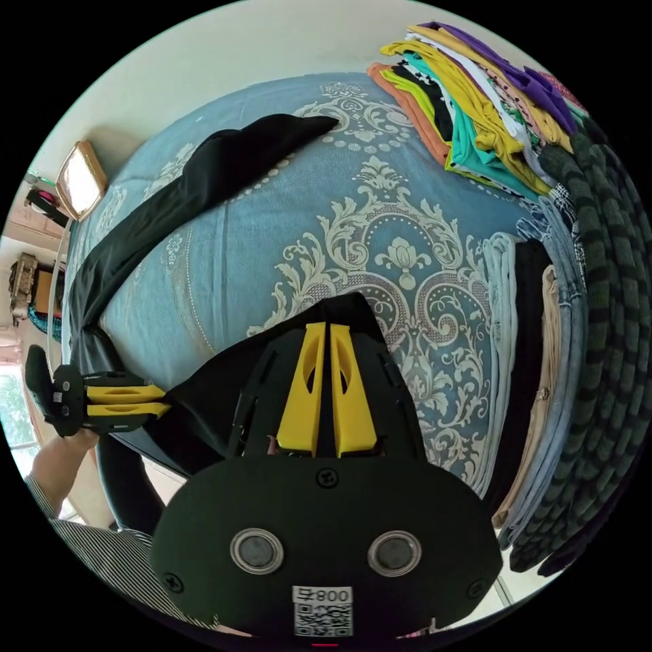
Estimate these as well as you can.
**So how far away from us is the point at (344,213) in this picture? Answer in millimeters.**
approximately 238 mm

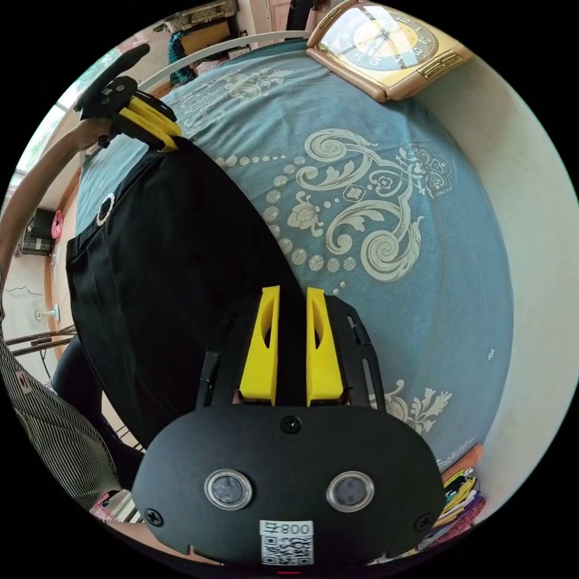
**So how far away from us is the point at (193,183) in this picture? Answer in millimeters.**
approximately 218 mm

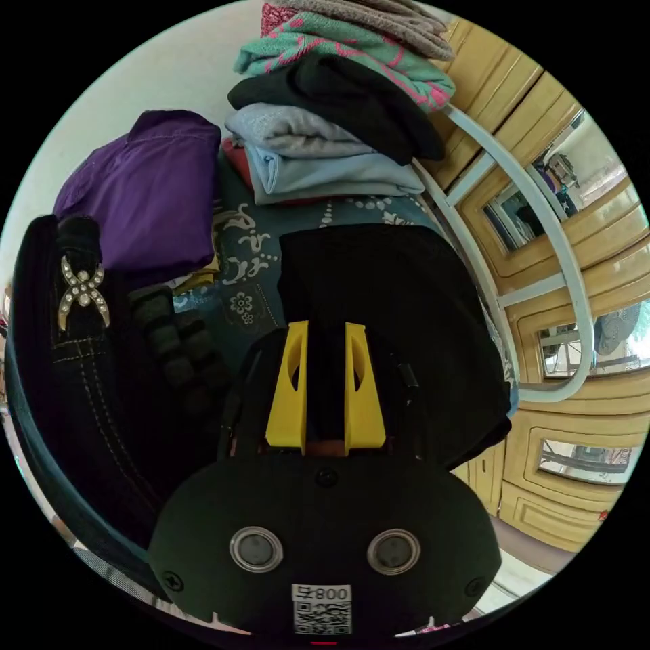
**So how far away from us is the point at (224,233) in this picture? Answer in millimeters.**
approximately 346 mm

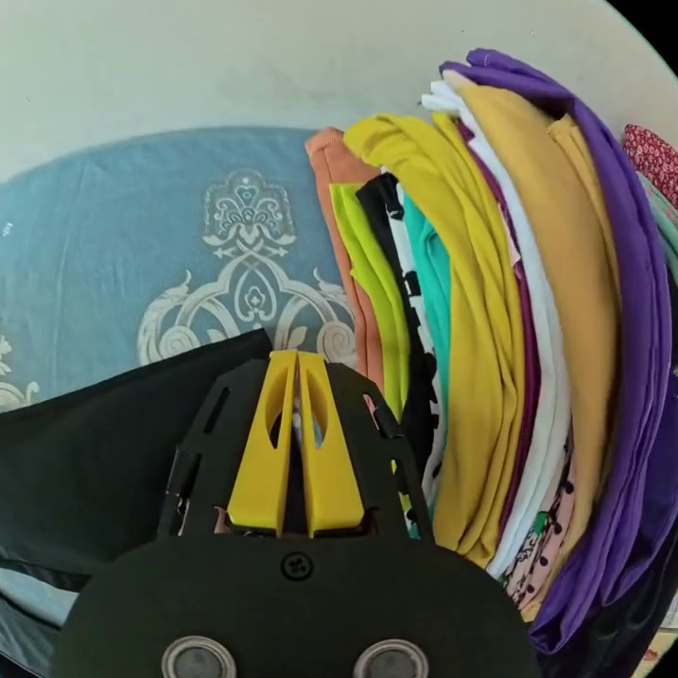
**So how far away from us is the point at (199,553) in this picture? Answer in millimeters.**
approximately 38 mm

